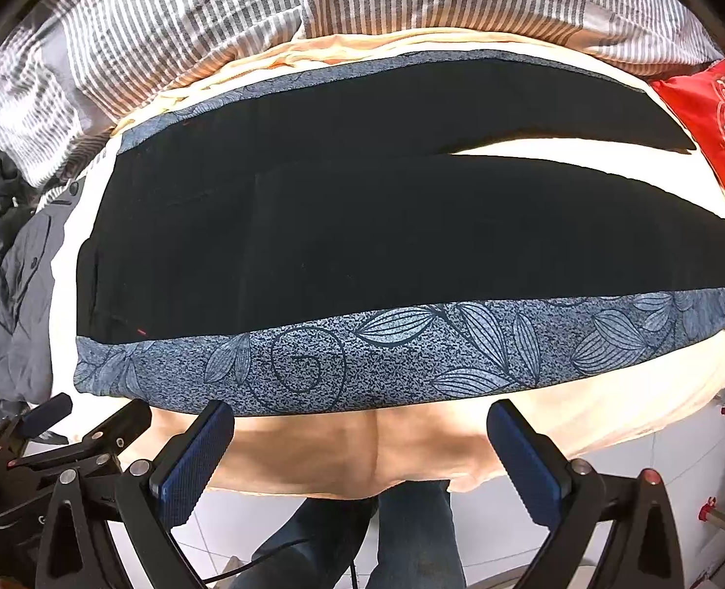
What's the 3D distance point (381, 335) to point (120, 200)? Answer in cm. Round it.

37 cm

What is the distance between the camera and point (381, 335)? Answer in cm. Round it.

22 cm

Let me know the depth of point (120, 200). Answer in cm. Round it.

28 cm

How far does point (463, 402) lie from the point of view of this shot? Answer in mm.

203 mm

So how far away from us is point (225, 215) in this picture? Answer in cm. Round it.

25 cm

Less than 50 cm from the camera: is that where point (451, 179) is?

Yes

